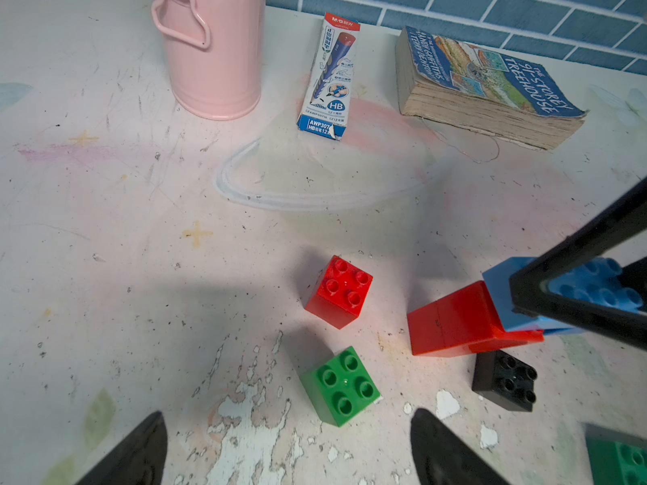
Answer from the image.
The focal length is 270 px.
<question>With pixel rows counted downward from the top edge, which has the smaller row number, the book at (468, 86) or the red cube at (336, 302)?</question>
<answer>the book</answer>
<question>Suppose someone rolled the book directly at the red cube at (336, 302). Would it head toward the left or right of the photo?</question>
<answer>left</answer>
<question>Suppose the robot is aiming for the book but is positioned above the green cube at (341, 389) by mistake. To fix this, should it move right or left?</question>
<answer>right</answer>
